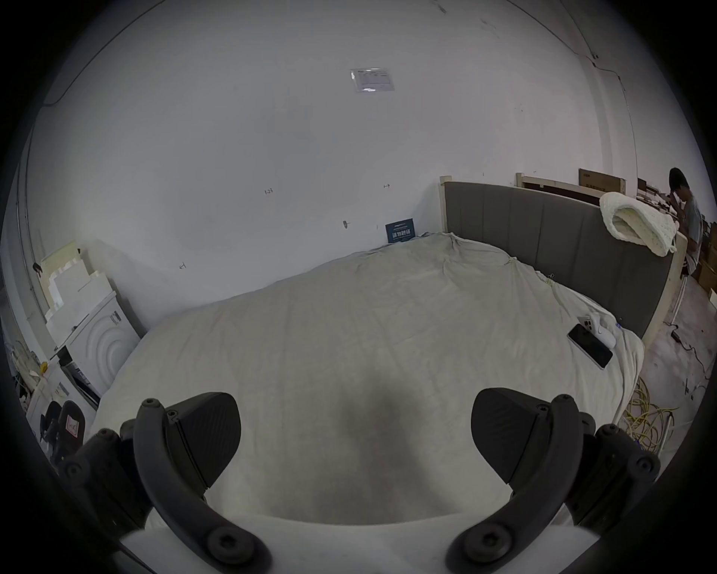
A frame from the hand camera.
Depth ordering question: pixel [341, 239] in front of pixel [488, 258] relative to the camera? No.
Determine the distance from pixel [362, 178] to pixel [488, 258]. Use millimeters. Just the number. 740
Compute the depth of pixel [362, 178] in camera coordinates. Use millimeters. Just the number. 1029
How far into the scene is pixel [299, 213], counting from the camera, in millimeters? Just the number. 1029
